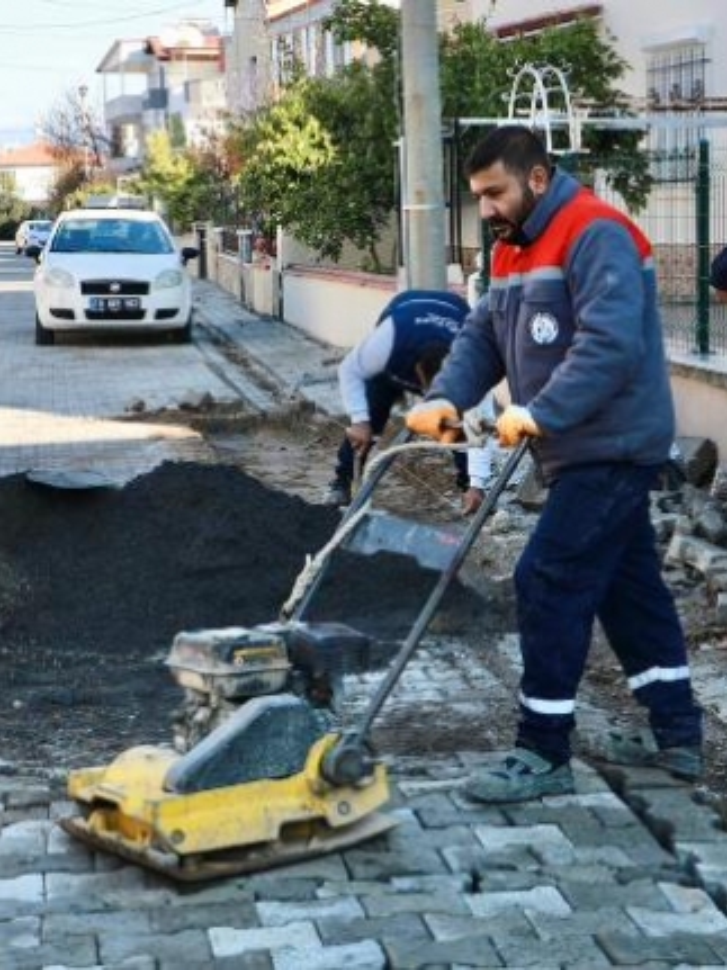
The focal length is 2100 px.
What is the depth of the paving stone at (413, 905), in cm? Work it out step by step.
Edge pixels: (364, 905), (462, 902)
Physical span ≈ 24.8 cm
Apparent span = √((462 - 364)² + (905 - 902)²) = 98 px
Distance = focal length × physical span / apparent span = 2100 × 24.8 / 98 = 531.4 cm
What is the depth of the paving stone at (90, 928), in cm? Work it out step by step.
Edge pixels: (43, 927), (152, 926)
Physical span ≈ 26.5 cm
Apparent span = √((152 - 43)² + (927 - 926)²) = 109 px
Distance = focal length × physical span / apparent span = 2100 × 26.5 / 109 = 510.6 cm
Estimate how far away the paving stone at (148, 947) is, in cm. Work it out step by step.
Edge pixels: (98, 949), (209, 949)
Physical span ≈ 26.3 cm
Apparent span = 209 - 98 = 111 px
Distance = focal length × physical span / apparent span = 2100 × 26.3 / 111 = 497.6 cm
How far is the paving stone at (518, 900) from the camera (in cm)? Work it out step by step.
Edge pixels: (465, 901), (567, 902)
Physical span ≈ 25.8 cm
Apparent span = √((567 - 465)² + (902 - 901)²) = 102 px
Distance = focal length × physical span / apparent span = 2100 × 25.8 / 102 = 531.2 cm
